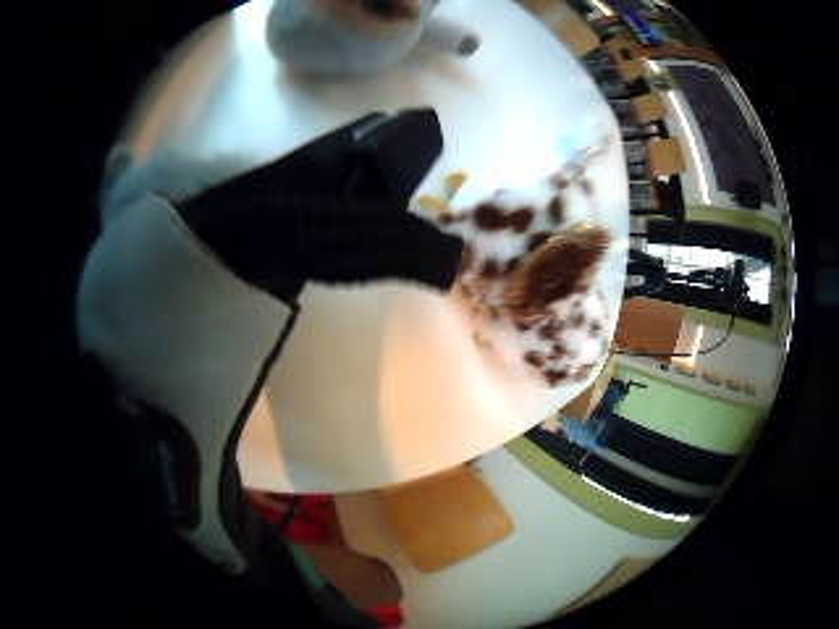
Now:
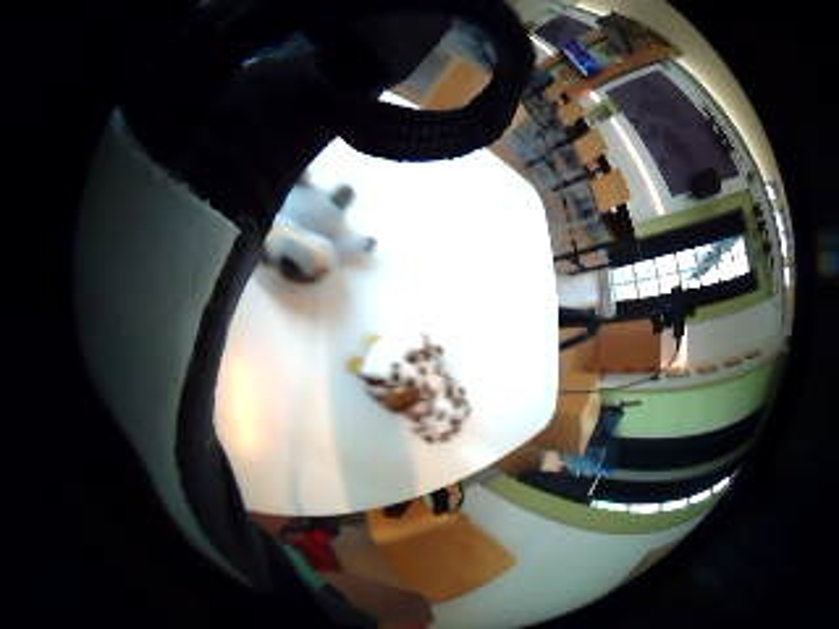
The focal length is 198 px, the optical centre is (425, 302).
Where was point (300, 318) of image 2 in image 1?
[291, 107]
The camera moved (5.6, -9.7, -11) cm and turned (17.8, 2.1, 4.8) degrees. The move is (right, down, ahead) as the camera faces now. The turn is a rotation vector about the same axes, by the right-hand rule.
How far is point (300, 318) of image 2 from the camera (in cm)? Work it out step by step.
Same point in image 1: (291, 107)
Lens distortion: too large to triangulate
Estimated depth ≈ 20.0 cm
